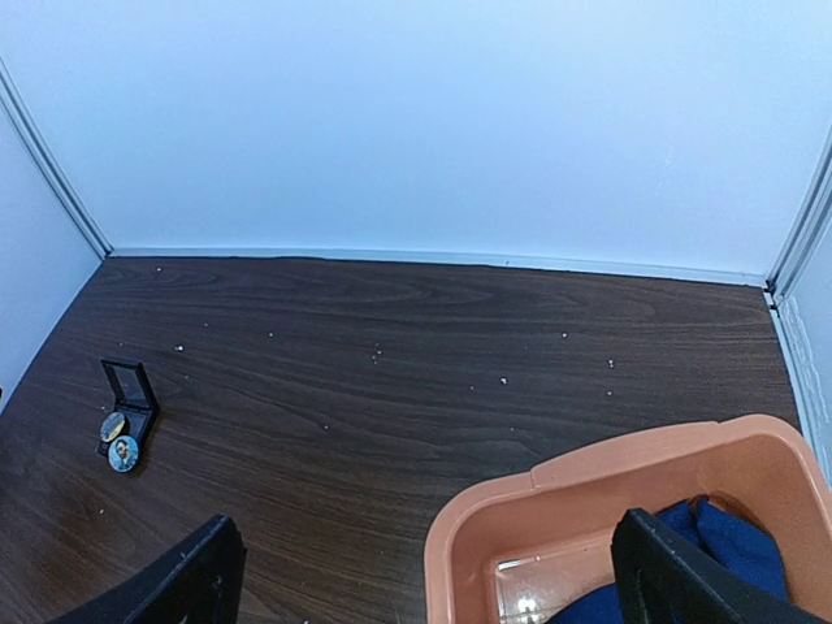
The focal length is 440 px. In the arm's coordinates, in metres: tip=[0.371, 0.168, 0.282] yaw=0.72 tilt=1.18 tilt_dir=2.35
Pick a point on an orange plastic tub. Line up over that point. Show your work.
Orange plastic tub: pixel (518, 546)
Where the gripper would land: (478, 609)
Offset right in the picture ≈ 0.031 m
Offset up in the picture ≈ 0.050 m
Picture right, in the arm's axes = (cos(yaw), sin(yaw)) = (cos(0.72), sin(0.72)) = (0.752, 0.659)
Picture up, in the arm's axes = (-sin(yaw), cos(yaw)) = (-0.659, 0.752)
Move = offset right * picture right + offset up * picture up = 0.031 * (0.752, 0.659) + 0.050 * (-0.659, 0.752) = (-0.010, 0.058) m
Target = tip + move = (0.371, 0.168) + (-0.010, 0.058) = (0.361, 0.226) m
Distance to move = sqrt((-0.010)^2 + 0.058^2) = 0.059 m
Lined up before the move (within 0.02 m)? 0.059 >= 0.02, so no
